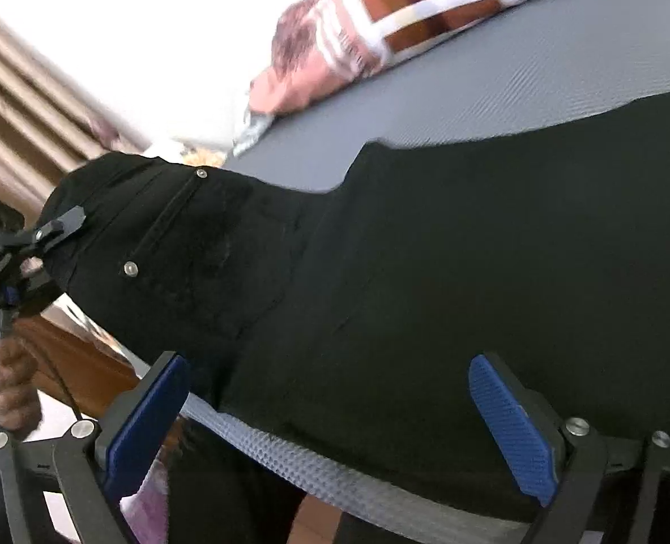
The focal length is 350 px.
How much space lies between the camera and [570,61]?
0.203m

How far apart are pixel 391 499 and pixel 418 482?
2.1cm

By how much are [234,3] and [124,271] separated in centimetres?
68.3

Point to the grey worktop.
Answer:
(614,57)

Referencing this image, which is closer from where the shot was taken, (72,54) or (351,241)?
(351,241)

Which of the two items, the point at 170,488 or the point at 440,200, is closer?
the point at 440,200

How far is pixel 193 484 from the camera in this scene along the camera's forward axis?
267mm

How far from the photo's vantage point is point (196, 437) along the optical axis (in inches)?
11.89

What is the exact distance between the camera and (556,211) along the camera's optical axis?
0.487ft

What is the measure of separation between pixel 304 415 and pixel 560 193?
0.615ft

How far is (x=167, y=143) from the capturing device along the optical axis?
97.7 cm

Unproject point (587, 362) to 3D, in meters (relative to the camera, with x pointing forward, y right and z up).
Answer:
(0.108, 0.099, -0.037)

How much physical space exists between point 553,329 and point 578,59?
0.241 metres

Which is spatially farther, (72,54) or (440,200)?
(72,54)

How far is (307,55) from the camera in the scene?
1.552 ft

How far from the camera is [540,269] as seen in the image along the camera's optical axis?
0.143 meters

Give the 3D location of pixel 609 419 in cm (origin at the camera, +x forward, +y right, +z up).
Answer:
(9.1, 10.1, -5.6)

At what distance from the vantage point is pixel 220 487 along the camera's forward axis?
269 mm
